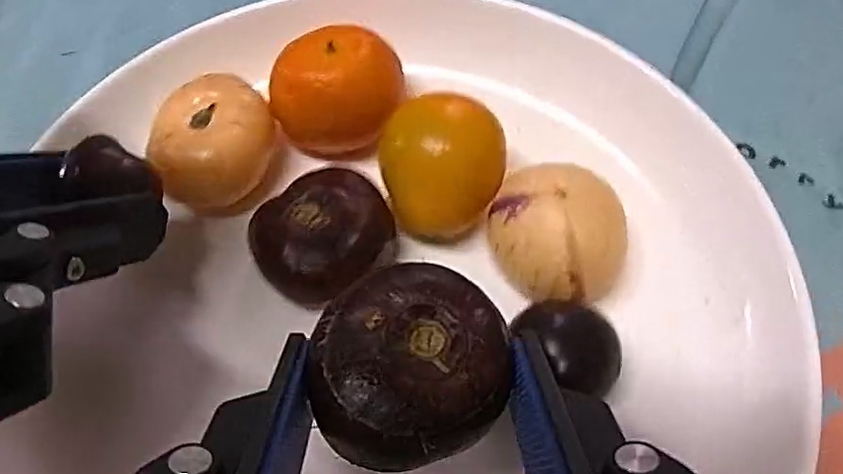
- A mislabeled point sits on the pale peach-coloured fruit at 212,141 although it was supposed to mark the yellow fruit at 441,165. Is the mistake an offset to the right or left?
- Left.
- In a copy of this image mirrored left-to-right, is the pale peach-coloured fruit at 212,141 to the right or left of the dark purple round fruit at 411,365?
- Right.
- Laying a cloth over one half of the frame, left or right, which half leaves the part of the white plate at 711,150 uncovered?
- Left.
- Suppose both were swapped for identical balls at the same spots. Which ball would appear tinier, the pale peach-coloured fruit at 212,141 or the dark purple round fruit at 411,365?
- The pale peach-coloured fruit.
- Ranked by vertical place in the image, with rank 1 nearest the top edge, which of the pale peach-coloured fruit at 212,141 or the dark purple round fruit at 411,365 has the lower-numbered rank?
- The pale peach-coloured fruit.
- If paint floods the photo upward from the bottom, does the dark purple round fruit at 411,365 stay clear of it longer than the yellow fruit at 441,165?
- No.
